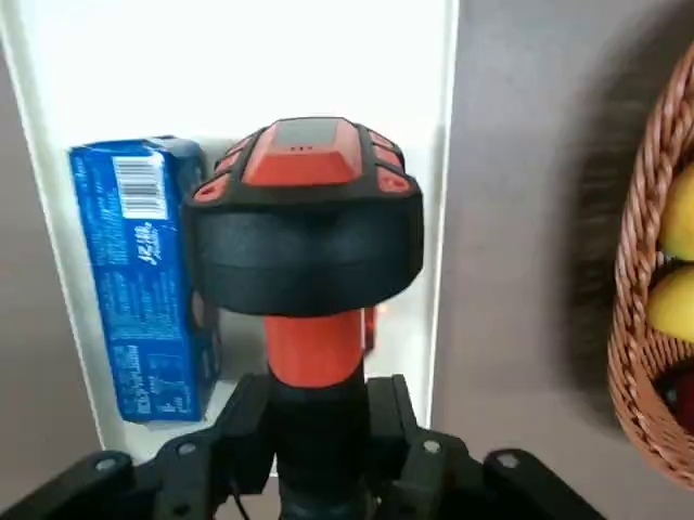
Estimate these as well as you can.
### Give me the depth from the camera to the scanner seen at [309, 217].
About 8.0 centimetres from the camera.

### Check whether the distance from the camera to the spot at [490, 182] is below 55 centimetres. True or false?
true

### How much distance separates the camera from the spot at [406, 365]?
Its depth is about 32.2 centimetres.

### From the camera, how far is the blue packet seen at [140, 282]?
About 24.2 centimetres from the camera.

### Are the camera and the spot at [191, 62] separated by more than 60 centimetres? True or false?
false

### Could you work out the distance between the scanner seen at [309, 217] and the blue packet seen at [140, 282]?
19.9 centimetres or so.

